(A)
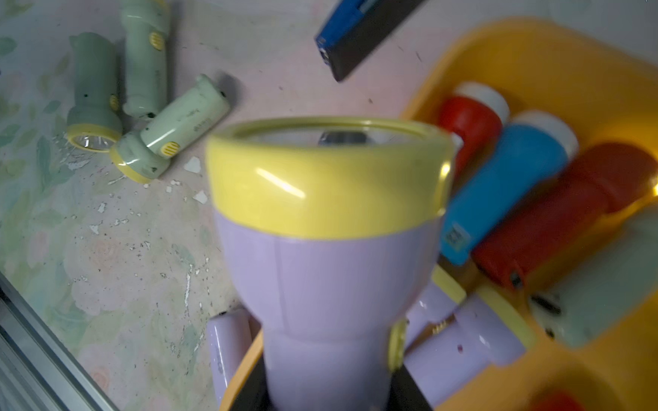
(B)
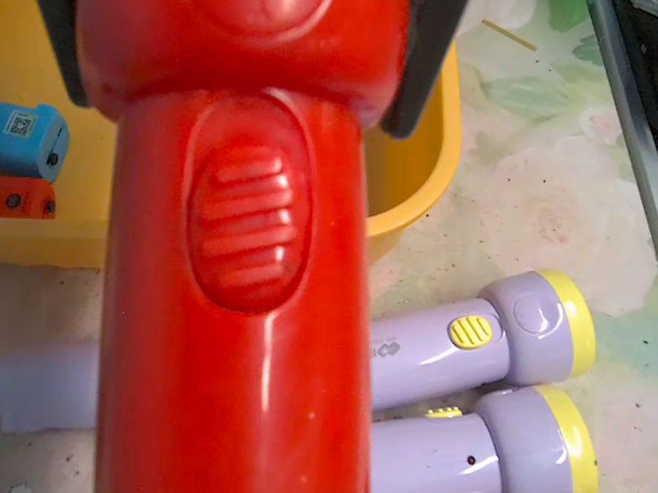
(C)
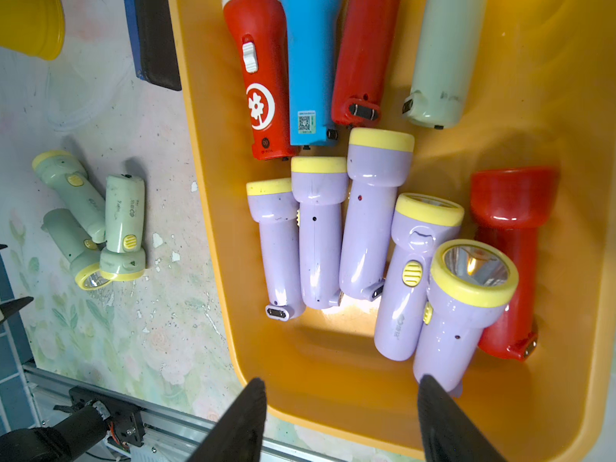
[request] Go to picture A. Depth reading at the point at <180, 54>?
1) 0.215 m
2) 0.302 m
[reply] 2) 0.302 m
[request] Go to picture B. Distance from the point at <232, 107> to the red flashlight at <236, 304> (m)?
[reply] 0.021 m.
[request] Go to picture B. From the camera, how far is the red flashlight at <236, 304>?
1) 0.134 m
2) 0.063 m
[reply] 2) 0.063 m
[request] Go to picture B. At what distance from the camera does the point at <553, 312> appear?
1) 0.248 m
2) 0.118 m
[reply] 1) 0.248 m
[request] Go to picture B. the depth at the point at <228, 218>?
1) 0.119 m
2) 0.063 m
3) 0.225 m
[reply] 2) 0.063 m
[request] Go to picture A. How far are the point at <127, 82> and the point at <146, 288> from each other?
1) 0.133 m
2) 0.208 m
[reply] 2) 0.208 m
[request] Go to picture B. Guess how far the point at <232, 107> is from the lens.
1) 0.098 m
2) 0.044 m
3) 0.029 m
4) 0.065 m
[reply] 4) 0.065 m
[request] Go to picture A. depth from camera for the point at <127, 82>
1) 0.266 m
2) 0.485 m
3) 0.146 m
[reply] 1) 0.266 m
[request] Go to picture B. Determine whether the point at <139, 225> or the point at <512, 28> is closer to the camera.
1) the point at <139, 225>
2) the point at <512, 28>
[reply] 1) the point at <139, 225>
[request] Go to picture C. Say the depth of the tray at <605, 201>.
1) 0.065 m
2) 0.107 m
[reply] 2) 0.107 m
